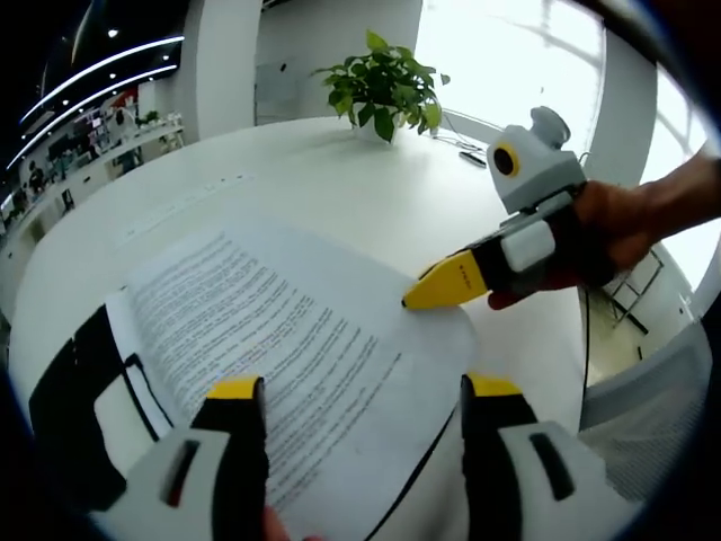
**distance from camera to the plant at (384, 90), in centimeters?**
51.8cm.

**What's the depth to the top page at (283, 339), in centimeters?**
15.6cm.

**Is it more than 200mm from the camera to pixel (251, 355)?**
No.

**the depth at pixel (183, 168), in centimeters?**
43.1cm.

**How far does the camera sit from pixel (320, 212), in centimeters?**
30.4cm.

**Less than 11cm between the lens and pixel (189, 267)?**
No.

